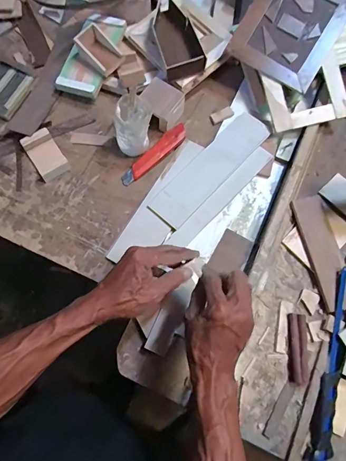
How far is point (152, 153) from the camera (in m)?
0.585
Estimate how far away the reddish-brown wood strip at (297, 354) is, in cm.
48.9
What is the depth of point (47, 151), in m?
0.562
